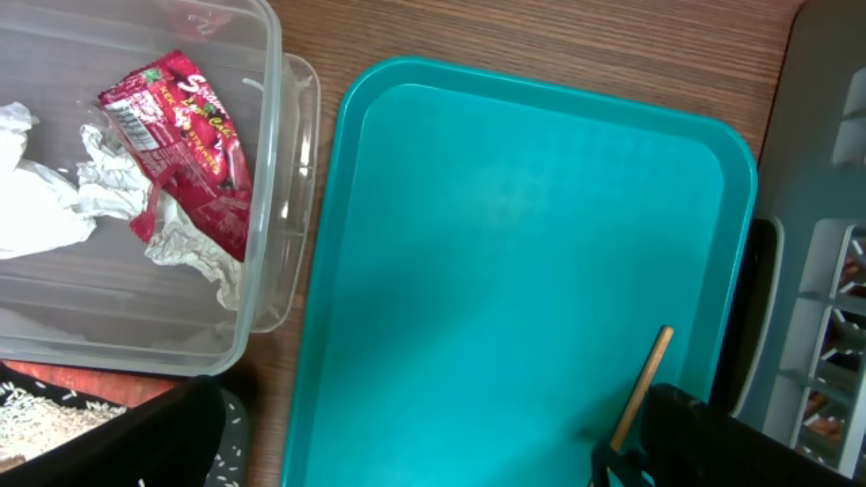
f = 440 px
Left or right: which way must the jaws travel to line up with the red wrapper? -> left
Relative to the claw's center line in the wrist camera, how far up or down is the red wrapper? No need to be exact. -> up: 3 centimeters
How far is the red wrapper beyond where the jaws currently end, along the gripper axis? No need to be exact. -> approx. 21 centimeters
